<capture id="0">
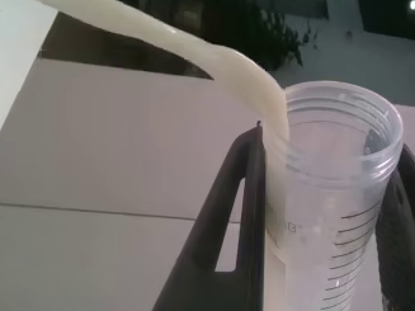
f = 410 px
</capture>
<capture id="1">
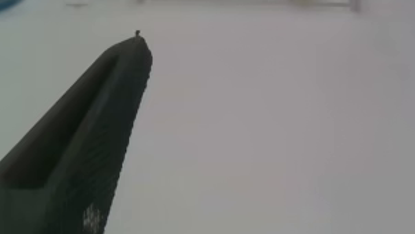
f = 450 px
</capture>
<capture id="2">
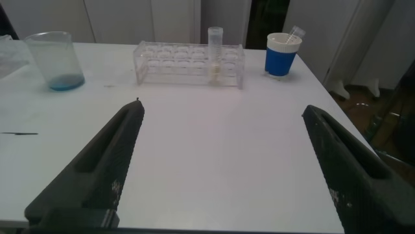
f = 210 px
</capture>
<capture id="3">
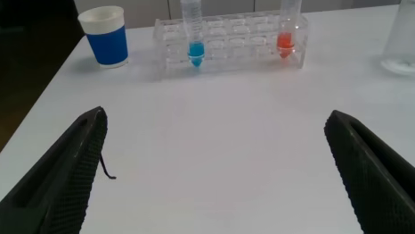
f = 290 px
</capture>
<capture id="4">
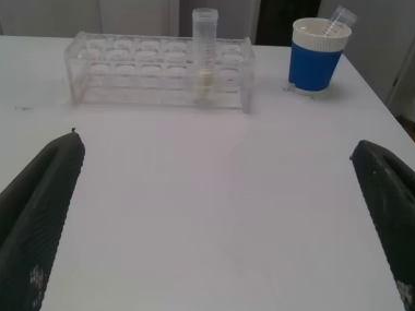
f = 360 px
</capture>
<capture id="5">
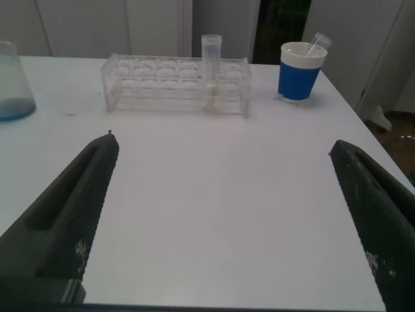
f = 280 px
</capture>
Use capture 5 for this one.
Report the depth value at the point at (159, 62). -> 0.491 m
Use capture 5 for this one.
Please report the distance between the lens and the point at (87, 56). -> 1.385 m
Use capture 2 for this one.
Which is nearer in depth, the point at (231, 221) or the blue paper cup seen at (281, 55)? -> the point at (231, 221)
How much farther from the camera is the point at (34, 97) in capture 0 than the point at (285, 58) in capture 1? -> 0.821 m
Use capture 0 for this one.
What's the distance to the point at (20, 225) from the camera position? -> 1.104 m
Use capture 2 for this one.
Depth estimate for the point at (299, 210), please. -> 0.261 m
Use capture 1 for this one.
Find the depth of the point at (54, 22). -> 0.469 m
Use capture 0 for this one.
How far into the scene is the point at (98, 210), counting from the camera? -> 1.140 m
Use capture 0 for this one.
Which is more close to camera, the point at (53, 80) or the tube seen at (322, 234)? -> the tube seen at (322, 234)
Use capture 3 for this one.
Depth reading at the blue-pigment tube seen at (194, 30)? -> 0.461 m
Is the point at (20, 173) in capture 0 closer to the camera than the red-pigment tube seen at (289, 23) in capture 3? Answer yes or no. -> no
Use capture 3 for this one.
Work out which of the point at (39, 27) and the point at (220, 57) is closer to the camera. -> the point at (220, 57)
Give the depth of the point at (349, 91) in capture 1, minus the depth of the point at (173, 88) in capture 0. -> -0.864 m
